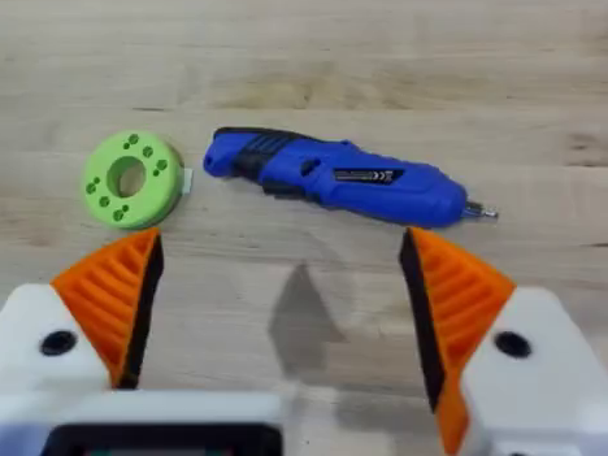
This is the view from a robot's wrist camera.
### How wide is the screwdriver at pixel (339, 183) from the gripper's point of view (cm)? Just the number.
4.9

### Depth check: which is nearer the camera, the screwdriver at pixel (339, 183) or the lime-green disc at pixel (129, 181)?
screwdriver

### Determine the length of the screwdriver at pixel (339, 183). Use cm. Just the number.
21.9

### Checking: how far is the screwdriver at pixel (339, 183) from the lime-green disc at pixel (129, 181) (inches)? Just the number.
7.7

